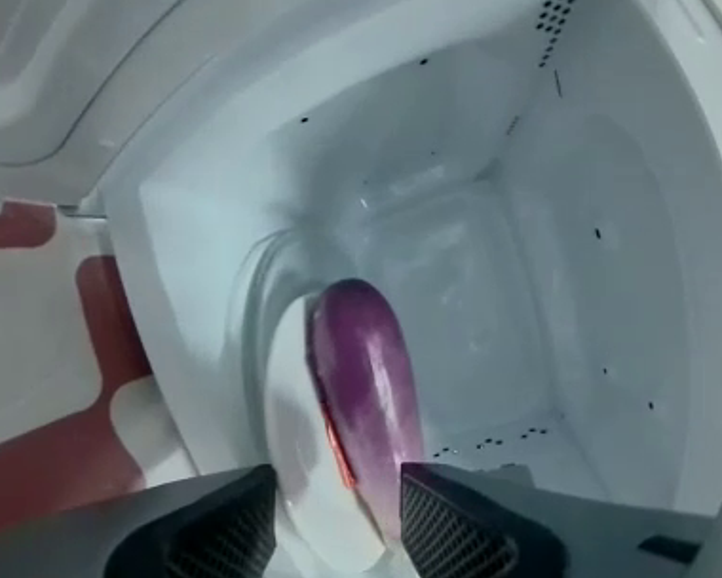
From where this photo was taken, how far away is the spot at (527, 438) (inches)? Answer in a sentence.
Measured from the camera, the spot at (527, 438) is 10.3 in away.
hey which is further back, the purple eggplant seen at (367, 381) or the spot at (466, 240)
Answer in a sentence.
When the purple eggplant seen at (367, 381) and the spot at (466, 240) are compared by camera distance, the farther is the spot at (466, 240).
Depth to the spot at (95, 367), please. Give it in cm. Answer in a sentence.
The spot at (95, 367) has a depth from the camera of 8.7 cm.
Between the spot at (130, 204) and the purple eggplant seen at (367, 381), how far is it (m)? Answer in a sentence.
A straight line from the purple eggplant seen at (367, 381) to the spot at (130, 204) would be 0.120 m long.
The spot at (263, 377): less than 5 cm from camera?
No.
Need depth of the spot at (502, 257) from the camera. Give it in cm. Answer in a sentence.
In this image, the depth of the spot at (502, 257) is roughly 28.8 cm.
